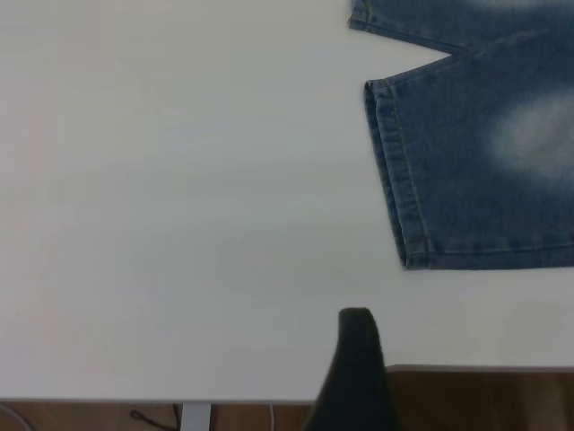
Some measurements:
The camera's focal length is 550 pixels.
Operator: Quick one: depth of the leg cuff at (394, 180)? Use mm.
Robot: around 426 mm
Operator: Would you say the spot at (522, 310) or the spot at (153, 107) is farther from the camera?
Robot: the spot at (153, 107)
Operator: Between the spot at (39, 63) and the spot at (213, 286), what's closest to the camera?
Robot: the spot at (213, 286)
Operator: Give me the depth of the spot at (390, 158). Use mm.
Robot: around 434 mm
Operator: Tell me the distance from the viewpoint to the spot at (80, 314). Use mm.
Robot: around 401 mm
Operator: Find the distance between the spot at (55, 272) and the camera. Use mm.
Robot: around 417 mm
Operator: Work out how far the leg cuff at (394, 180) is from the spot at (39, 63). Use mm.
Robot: around 339 mm
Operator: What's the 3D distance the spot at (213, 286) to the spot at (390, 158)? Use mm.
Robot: around 170 mm
